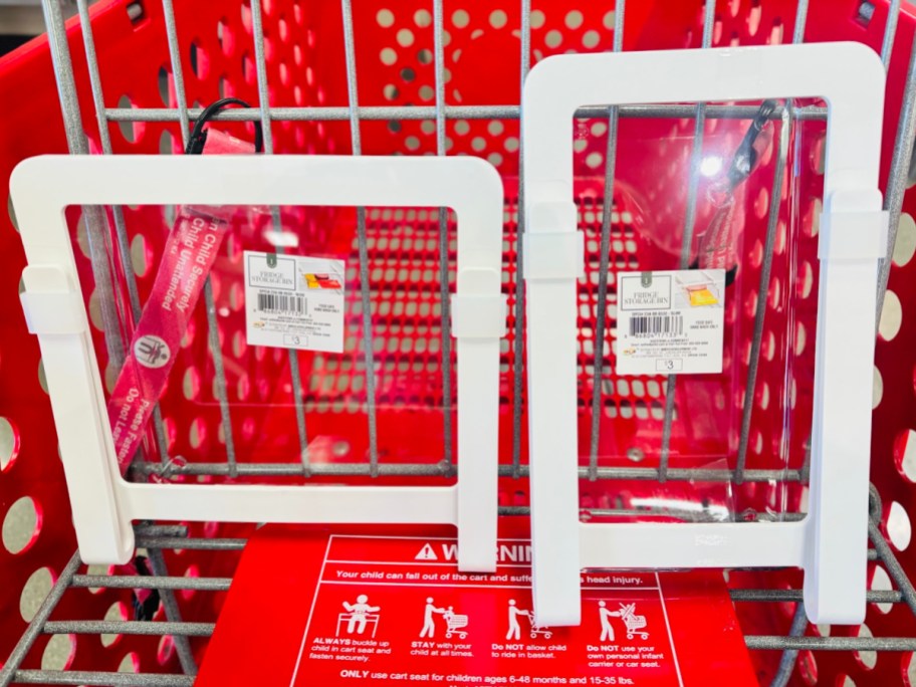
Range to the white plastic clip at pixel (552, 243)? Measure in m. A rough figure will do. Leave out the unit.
0.44
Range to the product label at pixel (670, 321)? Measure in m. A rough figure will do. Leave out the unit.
0.47
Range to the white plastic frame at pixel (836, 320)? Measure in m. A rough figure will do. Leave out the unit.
0.45
